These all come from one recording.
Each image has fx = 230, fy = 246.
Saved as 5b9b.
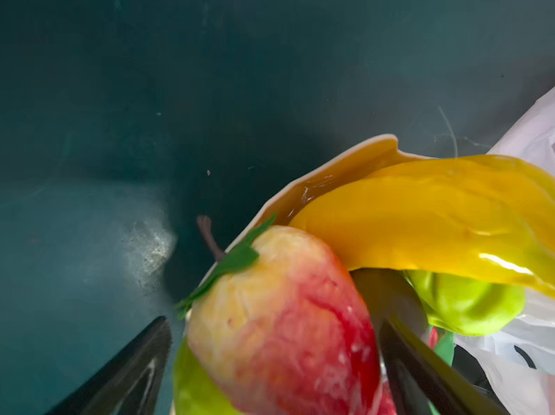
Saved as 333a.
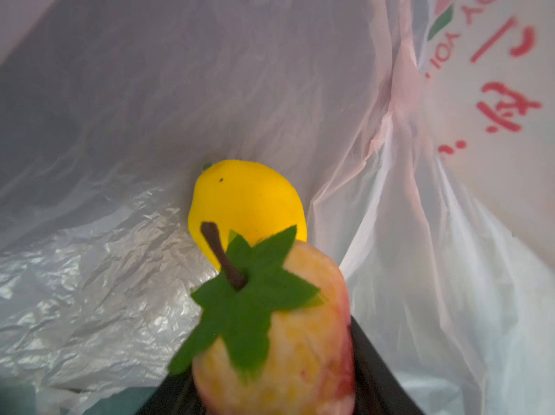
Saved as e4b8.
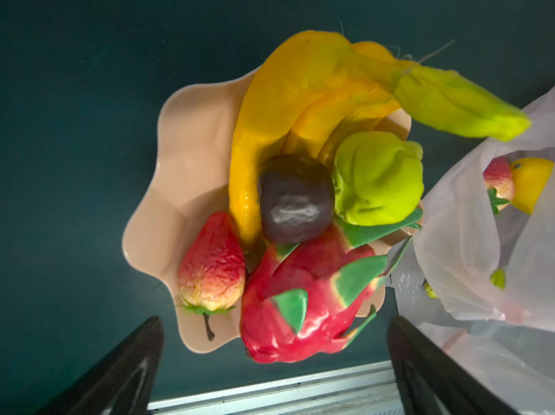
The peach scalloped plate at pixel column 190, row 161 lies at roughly 181 mm from the camera.
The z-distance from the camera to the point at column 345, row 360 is 349 mm.
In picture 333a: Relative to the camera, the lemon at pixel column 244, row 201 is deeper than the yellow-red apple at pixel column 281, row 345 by 62 mm.
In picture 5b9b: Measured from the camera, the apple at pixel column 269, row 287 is 71 mm away.
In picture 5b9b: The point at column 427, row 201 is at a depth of 80 mm.
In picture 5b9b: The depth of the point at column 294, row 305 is 70 mm.
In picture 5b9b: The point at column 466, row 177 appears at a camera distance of 86 mm.
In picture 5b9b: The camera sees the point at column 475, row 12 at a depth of 196 mm.
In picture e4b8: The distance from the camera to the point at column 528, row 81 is 301 mm.
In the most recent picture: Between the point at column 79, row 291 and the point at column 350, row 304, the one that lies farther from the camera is the point at column 79, row 291.
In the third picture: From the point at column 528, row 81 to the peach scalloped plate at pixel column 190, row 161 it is 428 mm.
